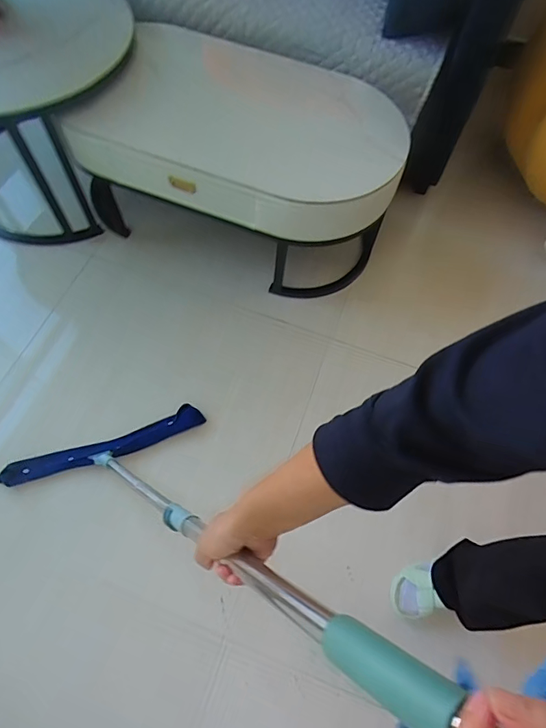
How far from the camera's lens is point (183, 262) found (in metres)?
1.361

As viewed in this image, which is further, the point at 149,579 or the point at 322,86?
the point at 322,86

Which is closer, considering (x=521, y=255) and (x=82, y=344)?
(x=82, y=344)

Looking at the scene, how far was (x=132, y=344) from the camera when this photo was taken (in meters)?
1.408

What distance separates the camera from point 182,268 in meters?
1.361

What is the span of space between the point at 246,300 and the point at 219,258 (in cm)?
15.5

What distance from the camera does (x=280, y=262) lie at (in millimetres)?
1304

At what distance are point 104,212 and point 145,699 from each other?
4.699ft

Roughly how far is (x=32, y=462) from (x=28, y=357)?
1.367 feet

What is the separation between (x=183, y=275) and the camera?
1367 millimetres

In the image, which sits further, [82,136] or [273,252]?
[273,252]

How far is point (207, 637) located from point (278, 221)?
0.991 metres

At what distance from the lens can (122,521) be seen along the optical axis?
1025mm

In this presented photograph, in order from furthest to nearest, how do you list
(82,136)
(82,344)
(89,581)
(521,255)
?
(521,255), (82,344), (82,136), (89,581)

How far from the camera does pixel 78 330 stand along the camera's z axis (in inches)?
53.72

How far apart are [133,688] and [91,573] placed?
0.250m

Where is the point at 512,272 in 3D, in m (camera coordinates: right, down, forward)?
(0.857, -0.326, 1.533)

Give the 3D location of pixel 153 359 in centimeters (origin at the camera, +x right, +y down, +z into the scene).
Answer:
(-39.9, -1.6, 143.0)

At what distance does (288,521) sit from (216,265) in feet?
3.504

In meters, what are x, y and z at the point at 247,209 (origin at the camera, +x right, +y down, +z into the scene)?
(-0.065, -0.392, 1.091)

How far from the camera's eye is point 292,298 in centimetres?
138.8

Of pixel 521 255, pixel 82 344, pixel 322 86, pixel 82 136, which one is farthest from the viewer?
pixel 521 255

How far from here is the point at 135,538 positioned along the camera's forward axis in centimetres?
101.4
